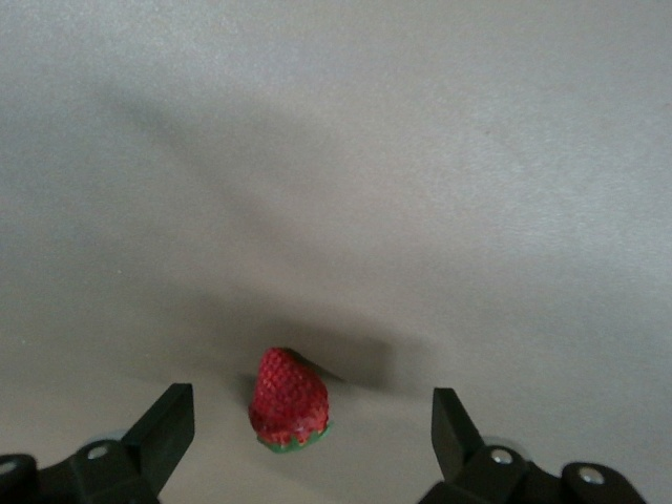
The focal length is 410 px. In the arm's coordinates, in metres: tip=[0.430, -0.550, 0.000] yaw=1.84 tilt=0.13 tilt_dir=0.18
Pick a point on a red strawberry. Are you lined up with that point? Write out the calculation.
Red strawberry: at (290, 404)
Spot straight below the gripper: (313, 410)
Error right in the image ≈ -0.008 m
Error up in the image ≈ 0.010 m
Image right, in the arm's axes = (cos(yaw), sin(yaw)) = (cos(1.84), sin(1.84)) = (-0.266, 0.964)
Image up, in the arm's axes = (-sin(yaw), cos(yaw)) = (-0.964, -0.266)
Move = error right × image right + error up × image up = -0.008 × (-0.266, 0.964) + 0.010 × (-0.964, -0.266) = (-0.008, -0.010) m
Goal = tip + move = (0.430, -0.550) + (-0.008, -0.010) = (0.422, -0.560) m
Length of the move = √((-0.008)² + (-0.010)²) = 0.013 m
Lined up (within 0.02 m)? 0.013 < 0.02, so yes
